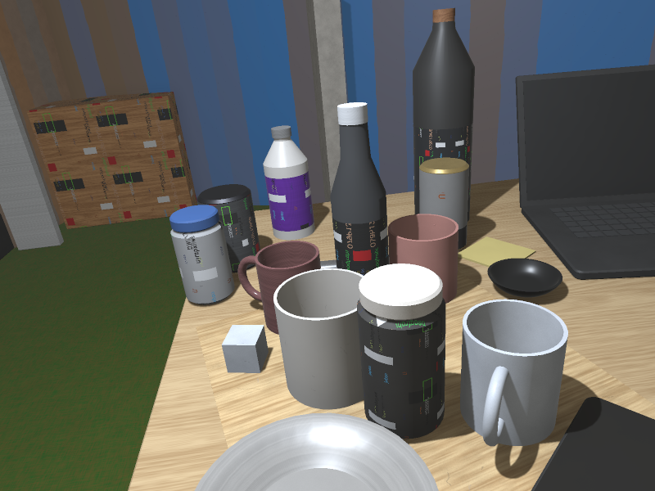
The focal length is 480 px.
If I'm looking through this camera, how far away is the mug near (322, 341)? Answer: Approx. 39.5 cm.
Tell me if point (525, 145) is beyond 150 cm from the camera. Answer: No.
For the bottle near (288, 187) and the cube near (245, 349), whose distance to the camera is larger? Answer: The bottle.
Which has more distance from the camera: point (335, 181) or the tile near (494, 251)? Answer: The tile near (494, 251).
Could you check if point (425, 23) is closer to the camera than 470 cm? Answer: Yes.
Estimate the distance that separates point (55, 340) and point (63, 433). Answer: Approx. 63.0 cm.
